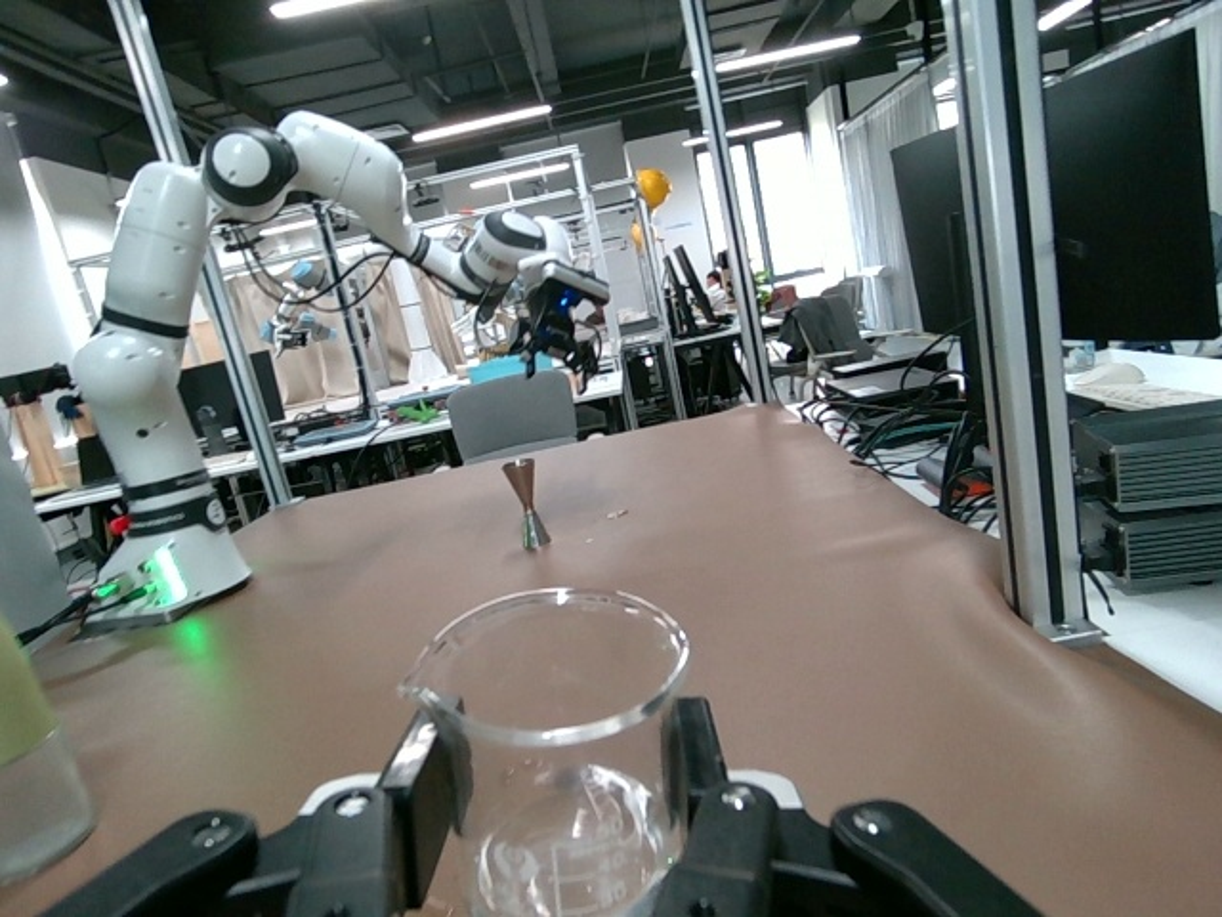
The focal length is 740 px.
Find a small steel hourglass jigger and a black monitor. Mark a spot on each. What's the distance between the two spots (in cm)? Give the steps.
Small steel hourglass jigger: at (520, 472), depth ≈ 98.4 cm
Black monitor: at (1127, 142), depth ≈ 81.8 cm
Difference in the image plane ≈ 79.1 cm
Depth difference = 98.4 - 81.8 = 16.6 cm
Straight-line distance = sqrt(difference in the image plane^2 + depth difference^2) = sqrt(79.1^2 + 16.6^2) = 80.8 cm
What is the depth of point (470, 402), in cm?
265.4
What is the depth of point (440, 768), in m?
0.138
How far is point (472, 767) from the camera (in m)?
0.141
